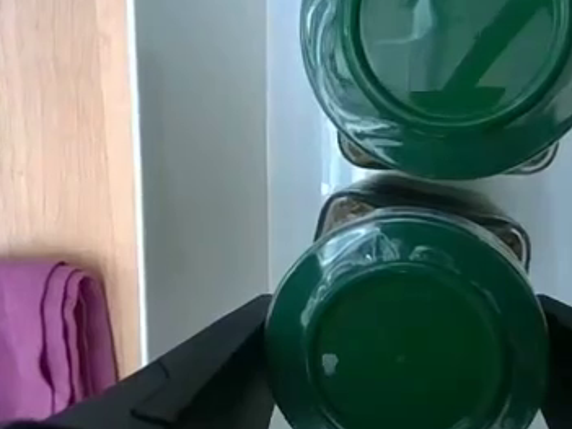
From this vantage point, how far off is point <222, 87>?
0.155 m
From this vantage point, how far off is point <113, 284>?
0.218 m
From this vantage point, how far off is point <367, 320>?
0.076 m
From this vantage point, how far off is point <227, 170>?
0.160 m
